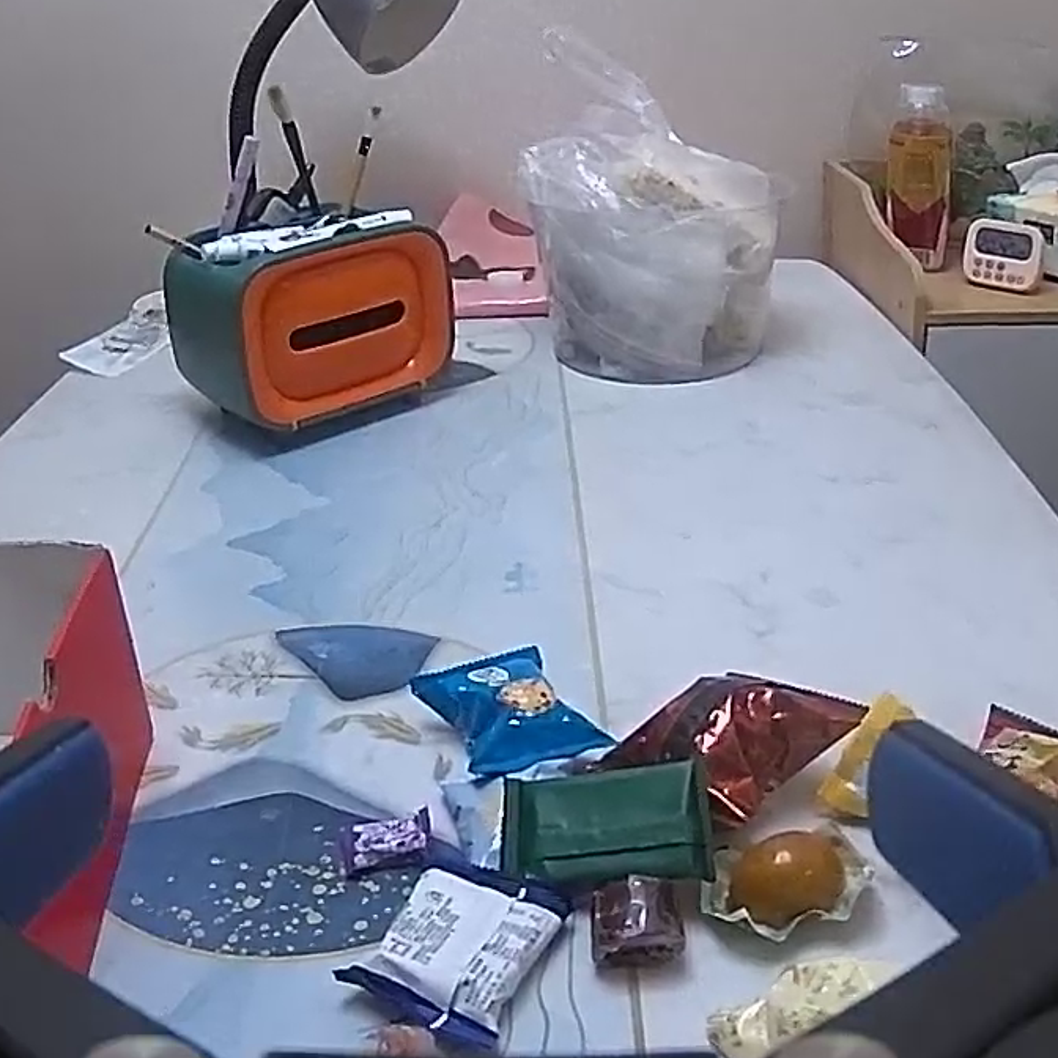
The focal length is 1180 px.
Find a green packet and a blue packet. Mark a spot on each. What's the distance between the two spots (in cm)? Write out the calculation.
Green packet: pixel (608, 822), depth ≈ 44.2 cm
Blue packet: pixel (514, 717), depth ≈ 50.7 cm
Offset across the image ≈ 4.6 cm
Depth offset = 50.7 - 44.2 = 6.5 cm
Distance = sqrt(offset across the image^2 + depth offset^2) = sqrt(4.6^2 + 6.5^2) = 8.0 cm
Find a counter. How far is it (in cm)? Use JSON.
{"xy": [836, 488], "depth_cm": 76.0}
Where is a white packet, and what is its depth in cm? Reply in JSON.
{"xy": [466, 945], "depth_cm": 40.4}
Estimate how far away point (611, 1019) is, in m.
0.39
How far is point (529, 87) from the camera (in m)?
1.25
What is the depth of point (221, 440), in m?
0.89
